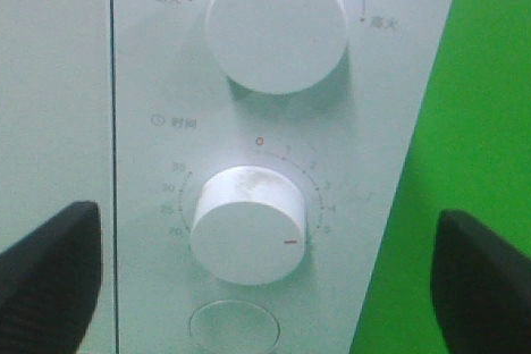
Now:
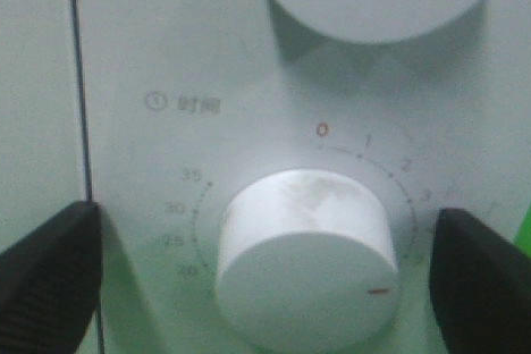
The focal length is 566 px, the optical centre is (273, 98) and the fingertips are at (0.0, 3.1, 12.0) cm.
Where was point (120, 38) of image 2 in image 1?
[139, 82]
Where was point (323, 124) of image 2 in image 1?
[260, 138]
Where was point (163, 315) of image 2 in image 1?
[158, 263]
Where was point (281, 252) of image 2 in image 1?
[229, 215]
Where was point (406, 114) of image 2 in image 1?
[310, 133]
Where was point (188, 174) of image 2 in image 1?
[177, 166]
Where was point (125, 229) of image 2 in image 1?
[136, 201]
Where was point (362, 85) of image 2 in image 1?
[282, 115]
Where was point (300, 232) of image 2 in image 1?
[240, 201]
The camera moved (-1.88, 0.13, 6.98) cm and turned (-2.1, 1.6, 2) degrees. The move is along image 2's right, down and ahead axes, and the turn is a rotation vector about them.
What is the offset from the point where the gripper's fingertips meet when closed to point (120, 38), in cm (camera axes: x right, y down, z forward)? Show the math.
Same point in image 1: (139, 82)
Lens distortion: small
Corrected for the turn = (139, 82) rotated by (2.1, -1.6, -2) degrees = (121, 66)
Disparity in y = 66 - 38 = 28 px
Pixels from centre = 66 - 98 = -32 px
Depth = (focal length · move down - pixels from centre · move ahead) / disparity = (566 · 0.13 - (-32) · 6.98) / 28 = (73.58 - (-223.36)) / 28 = 296.94 / 28 = 10.6 cm
Right of the camera = (x - centre x) · depth / focal length = (120 - 273) · 10.6 / 566 = -2.9 cm
Down from the camera = (y - centre y) · depth / focal length = (38 - 98) · 10.6 / 566 = -1.1 cm
Offset = (right, down, depth) - fingertips = (-2.9, -1.1, 10.6) - (0.0, 3.1, 12.0) = (-2.9, -4.2, -1.4) cm
Between the fingers? no
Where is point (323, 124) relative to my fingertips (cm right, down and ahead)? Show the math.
Same point in image 1: (260, 138)
Lens distortion: small
Corrected for the turn = (260, 138) rotated by (2.1, -1.6, -2) degrees = (245, 118)
Disparity in x = 245 - 323 = -78 px
Pixels from centre = 245 - 273 = -28 px
Depth = (focal length · move right - pixels from centre · move ahead) / disparity = (566 · (-1.88) - (-28) · 6.98) / (-78) = (-1064.08 - (-195.44)) / (-78) = -868.64 / (-78) = 11.1 cm
Right of the camera = (x - centre x) · depth / focal length = (323 - 273) · 11.1 / 566 = 1.0 cm
Down from the camera = (y - centre y) · depth / focal length = (124 - 98) · 11.1 / 566 = 0.5 cm
Offset = (right, down, depth) - fingertips = (1.0, 0.5, 11.1) - (0.0, 3.1, 12.0) = (1.0, -2.6, -0.9) cm
Between the fingers? no
